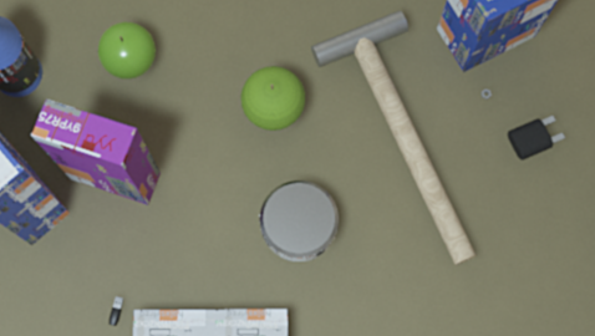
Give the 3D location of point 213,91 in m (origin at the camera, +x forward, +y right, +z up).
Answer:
(1.122, -0.097, 0.089)

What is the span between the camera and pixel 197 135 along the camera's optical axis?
3.636ft

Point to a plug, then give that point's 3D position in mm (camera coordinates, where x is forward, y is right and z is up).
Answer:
(533, 138), at (1086, 259, 32)

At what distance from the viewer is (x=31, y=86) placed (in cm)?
111.0

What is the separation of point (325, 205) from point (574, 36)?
35.8 cm

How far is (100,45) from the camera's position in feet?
3.563

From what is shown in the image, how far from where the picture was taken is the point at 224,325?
1.017 metres

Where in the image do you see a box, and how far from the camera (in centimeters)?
(210, 334), 101.5 centimeters

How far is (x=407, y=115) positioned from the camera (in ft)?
3.588

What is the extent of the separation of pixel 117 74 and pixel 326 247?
12.00 inches

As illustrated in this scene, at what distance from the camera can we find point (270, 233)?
104.3 centimetres

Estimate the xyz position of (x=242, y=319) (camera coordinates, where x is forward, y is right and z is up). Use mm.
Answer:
(1019, -58, -159)

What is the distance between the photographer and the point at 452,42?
1114 mm

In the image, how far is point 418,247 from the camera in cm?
107.5

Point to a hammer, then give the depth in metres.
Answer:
[398,120], 1.086 metres

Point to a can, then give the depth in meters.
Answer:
[299,220], 1.047 meters
